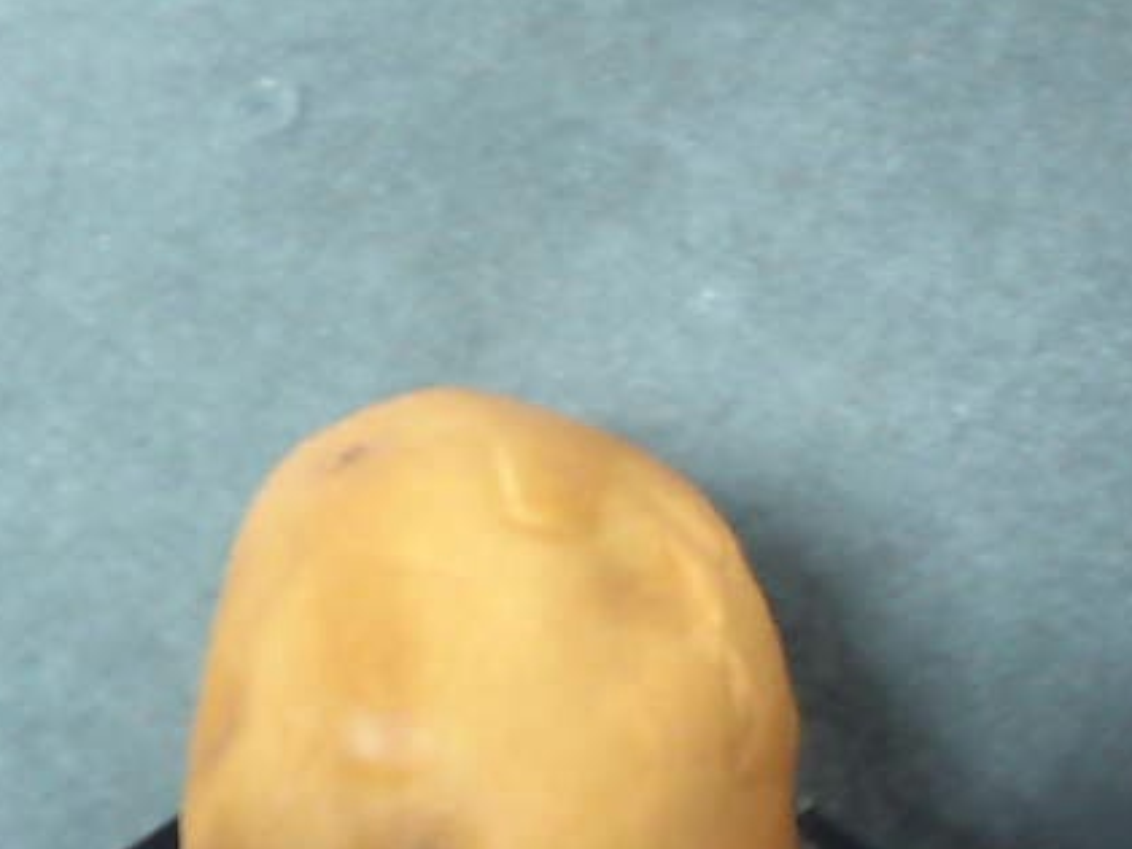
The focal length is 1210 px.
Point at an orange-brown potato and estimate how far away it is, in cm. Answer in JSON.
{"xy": [499, 815], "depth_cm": 8.5}
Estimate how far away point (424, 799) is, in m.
0.085
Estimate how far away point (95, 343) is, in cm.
20.9
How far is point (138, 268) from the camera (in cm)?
21.6
